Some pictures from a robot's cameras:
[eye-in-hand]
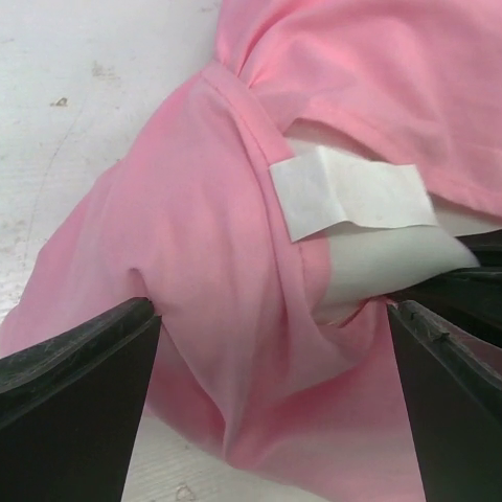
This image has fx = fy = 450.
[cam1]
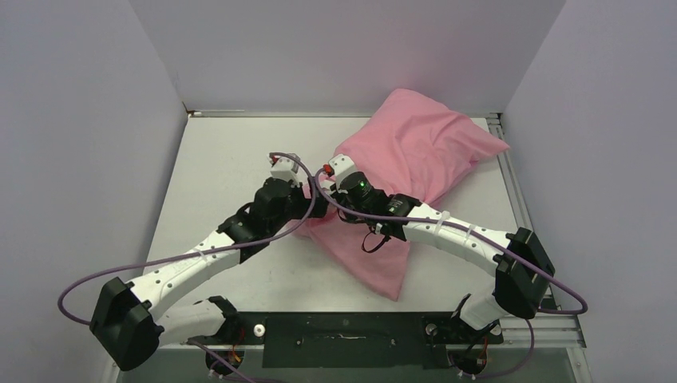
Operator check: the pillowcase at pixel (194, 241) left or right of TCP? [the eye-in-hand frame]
Left
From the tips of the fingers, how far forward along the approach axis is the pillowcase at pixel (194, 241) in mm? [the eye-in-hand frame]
18mm
